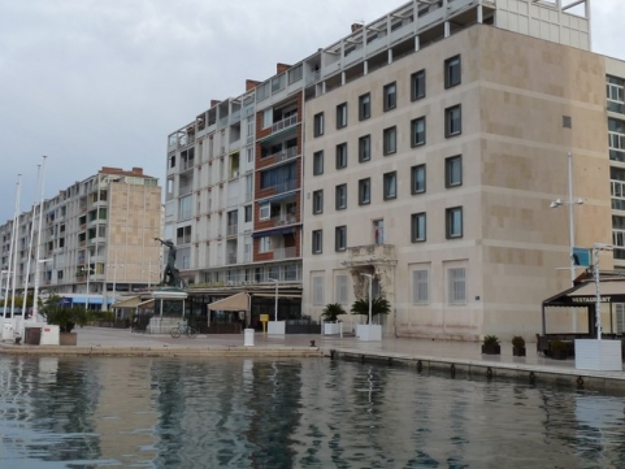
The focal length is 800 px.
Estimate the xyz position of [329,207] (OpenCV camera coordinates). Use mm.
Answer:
(1255, -2056, 59894)

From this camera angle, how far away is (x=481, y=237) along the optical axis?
46.1 metres

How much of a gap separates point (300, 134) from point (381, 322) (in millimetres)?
19655

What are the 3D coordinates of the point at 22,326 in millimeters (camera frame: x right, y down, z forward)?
(-13973, 4450, 38068)

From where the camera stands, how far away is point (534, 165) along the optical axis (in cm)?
4886

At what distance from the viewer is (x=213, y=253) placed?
76994 millimetres

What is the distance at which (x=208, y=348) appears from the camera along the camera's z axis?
113ft

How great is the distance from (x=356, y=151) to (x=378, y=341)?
18.4m

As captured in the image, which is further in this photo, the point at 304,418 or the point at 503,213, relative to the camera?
the point at 503,213

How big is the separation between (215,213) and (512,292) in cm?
3763

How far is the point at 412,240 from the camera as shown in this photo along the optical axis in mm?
51375

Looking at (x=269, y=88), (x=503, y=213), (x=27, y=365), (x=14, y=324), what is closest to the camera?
(x=27, y=365)

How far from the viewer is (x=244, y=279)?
2845 inches

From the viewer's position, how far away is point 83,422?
1508 cm

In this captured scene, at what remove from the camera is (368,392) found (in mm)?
21511

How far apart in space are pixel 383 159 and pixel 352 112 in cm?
544

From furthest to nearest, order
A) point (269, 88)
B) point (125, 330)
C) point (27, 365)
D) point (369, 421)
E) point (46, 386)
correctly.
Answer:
point (269, 88) > point (125, 330) > point (27, 365) > point (46, 386) > point (369, 421)

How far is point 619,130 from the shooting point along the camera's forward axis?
2185 inches

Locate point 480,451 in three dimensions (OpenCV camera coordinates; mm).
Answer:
(2677, 3469, 13029)

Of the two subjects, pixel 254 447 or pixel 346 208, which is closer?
pixel 254 447

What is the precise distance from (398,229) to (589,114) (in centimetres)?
1423

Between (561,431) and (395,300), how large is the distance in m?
36.4

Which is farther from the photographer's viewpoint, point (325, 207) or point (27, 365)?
point (325, 207)
